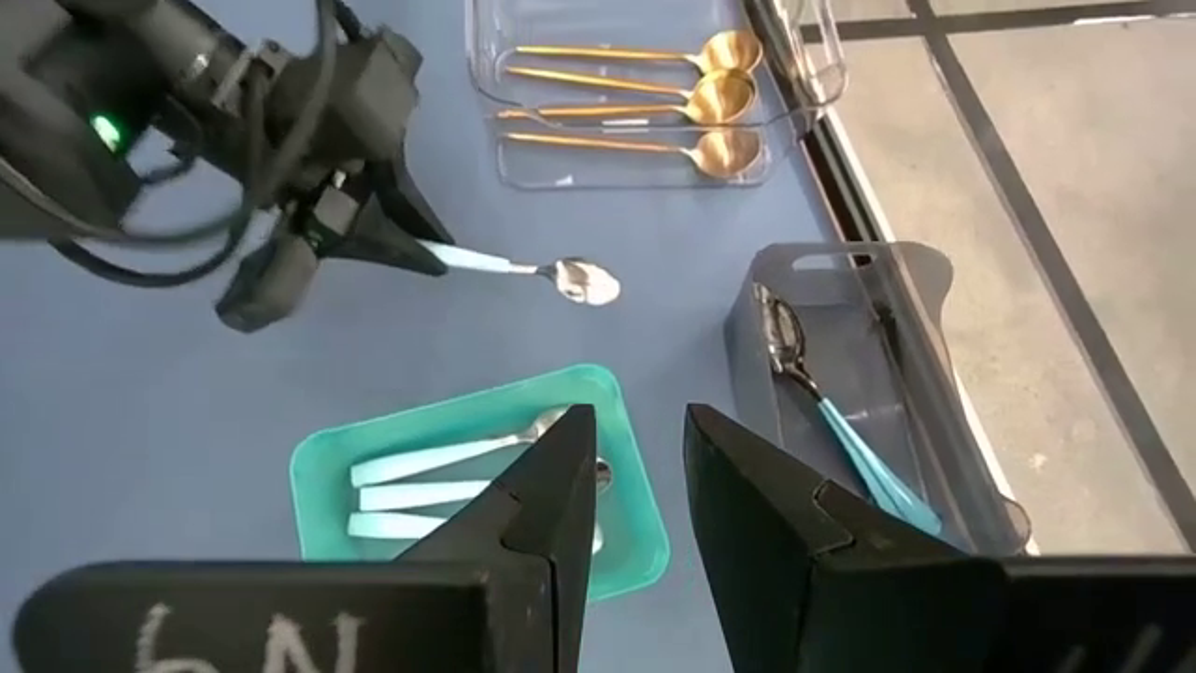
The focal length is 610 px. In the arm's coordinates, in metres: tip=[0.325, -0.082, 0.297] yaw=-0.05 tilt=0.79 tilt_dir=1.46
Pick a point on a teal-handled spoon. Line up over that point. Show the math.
Teal-handled spoon: pixel (843, 421)
Where the gripper would land: (582, 559)
Offset right in the image ~ 0.176 m
Offset up in the image ~ 0.087 m
Image right, in the arm's axes = (cos(yaw), sin(yaw)) = (cos(-0.05), sin(-0.05)) = (0.999, -0.050)
Image up, in the arm's axes = (-sin(yaw), cos(yaw)) = (0.050, 0.999)
Move = offset right * image right + offset up * image up = 0.176 * (0.999, -0.050) + 0.087 * (0.050, 0.999) = (0.180, 0.078) m
New position = tip + move = (0.325, -0.082) + (0.180, 0.078) = (0.505, -0.004) m
Length of the move = sqrt(0.180**2 + 0.078**2) = 0.196 m
Lined up to begin with (within 0.02 m)? 0.196 >= 0.02, so no
